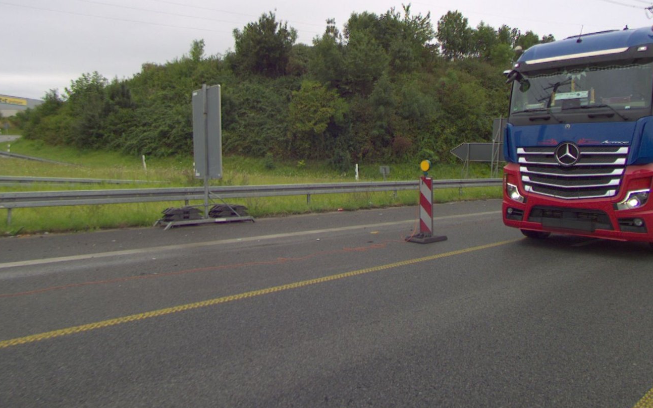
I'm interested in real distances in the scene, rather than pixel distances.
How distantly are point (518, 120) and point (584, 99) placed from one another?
86.5 inches

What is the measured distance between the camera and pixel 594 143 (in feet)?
27.6

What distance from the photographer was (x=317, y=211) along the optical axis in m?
14.2

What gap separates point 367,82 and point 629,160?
3786 cm

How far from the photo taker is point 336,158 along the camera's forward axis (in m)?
39.9

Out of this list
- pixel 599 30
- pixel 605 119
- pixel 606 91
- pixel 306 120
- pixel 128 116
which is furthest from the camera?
pixel 128 116

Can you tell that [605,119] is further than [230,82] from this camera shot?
No

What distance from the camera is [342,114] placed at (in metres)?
40.5

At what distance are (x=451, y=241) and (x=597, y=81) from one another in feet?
14.3

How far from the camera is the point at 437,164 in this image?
40605 mm

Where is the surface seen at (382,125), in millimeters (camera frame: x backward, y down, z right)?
(-40894, -6173, 4518)

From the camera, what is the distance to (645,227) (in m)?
8.08

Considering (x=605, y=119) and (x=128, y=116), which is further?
(x=128, y=116)

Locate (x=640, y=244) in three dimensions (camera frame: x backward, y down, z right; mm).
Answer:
(-9529, 666, 5568)

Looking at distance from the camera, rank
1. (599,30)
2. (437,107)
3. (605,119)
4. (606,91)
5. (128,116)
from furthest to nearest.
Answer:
(128,116)
(437,107)
(606,91)
(599,30)
(605,119)

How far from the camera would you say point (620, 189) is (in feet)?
27.0

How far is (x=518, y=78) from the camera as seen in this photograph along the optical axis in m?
9.34

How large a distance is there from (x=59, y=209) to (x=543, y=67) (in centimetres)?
1152

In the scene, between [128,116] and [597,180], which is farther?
[128,116]

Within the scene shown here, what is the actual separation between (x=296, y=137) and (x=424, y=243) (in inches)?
1283

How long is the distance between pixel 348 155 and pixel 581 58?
31.0m

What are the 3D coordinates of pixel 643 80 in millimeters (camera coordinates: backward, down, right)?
(-8893, -2041, 5385)

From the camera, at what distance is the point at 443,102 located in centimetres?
4287
